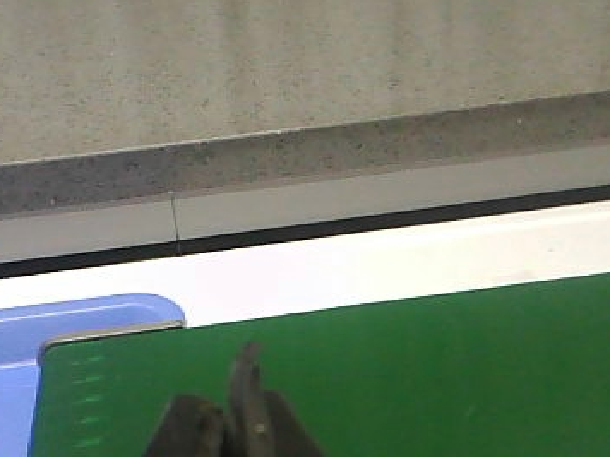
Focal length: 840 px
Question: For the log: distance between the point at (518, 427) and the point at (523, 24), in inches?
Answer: 17.1

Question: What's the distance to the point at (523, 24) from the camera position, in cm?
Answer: 72.7

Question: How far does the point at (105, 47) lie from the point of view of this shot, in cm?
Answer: 75.4

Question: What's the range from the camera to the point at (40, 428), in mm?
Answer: 391

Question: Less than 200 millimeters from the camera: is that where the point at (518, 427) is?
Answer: No

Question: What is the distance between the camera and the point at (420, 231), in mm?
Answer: 648

